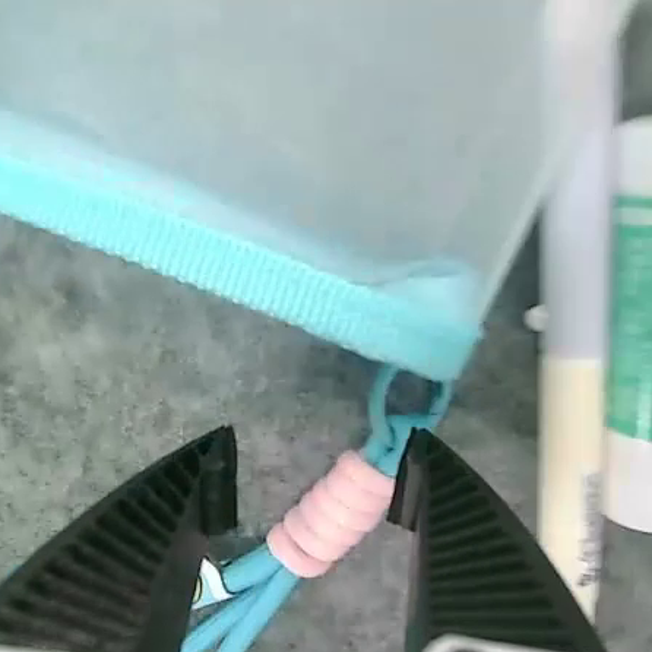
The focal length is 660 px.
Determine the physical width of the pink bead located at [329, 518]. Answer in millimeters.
16 millimeters

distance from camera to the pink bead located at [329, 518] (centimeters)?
14.6 centimeters

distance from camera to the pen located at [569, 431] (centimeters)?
13.4 centimeters

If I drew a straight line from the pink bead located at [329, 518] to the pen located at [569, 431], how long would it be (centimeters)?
5.3 centimeters

